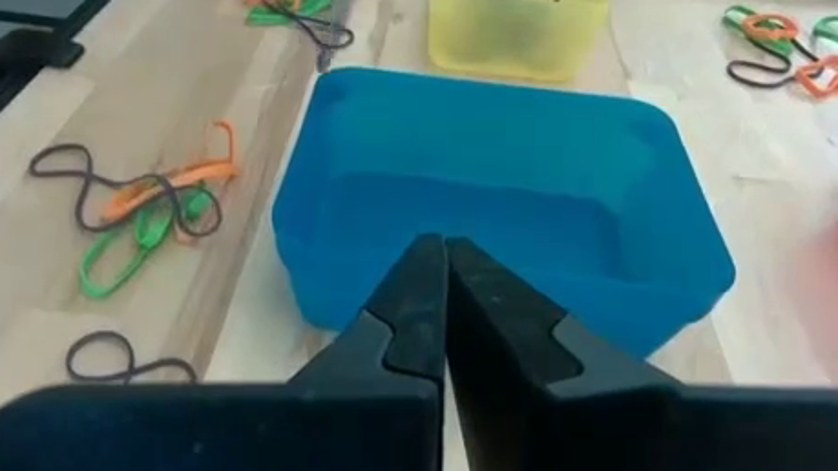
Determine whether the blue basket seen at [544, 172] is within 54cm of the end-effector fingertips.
yep
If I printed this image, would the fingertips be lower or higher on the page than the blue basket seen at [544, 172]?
lower
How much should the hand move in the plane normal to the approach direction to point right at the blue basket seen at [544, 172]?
7.8cm right, 7.3cm down
